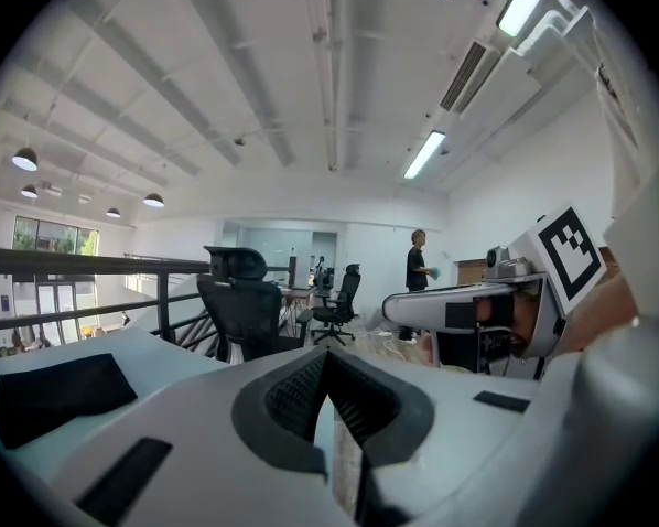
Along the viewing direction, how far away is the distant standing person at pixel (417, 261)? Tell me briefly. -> The camera sees the distant standing person at pixel (417, 261) at a depth of 2.353 metres.
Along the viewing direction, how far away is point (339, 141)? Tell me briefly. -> The camera sees point (339, 141) at a depth of 2.691 metres.
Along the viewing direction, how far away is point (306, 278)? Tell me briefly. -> The camera sees point (306, 278) at a depth of 4.764 metres.
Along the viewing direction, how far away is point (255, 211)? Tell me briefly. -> The camera sees point (255, 211) at a depth of 3.839 metres.
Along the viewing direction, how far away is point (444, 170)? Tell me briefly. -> The camera sees point (444, 170) at a depth of 2.925 metres.
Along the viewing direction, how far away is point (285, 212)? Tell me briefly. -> The camera sees point (285, 212) at a depth of 3.779 metres.
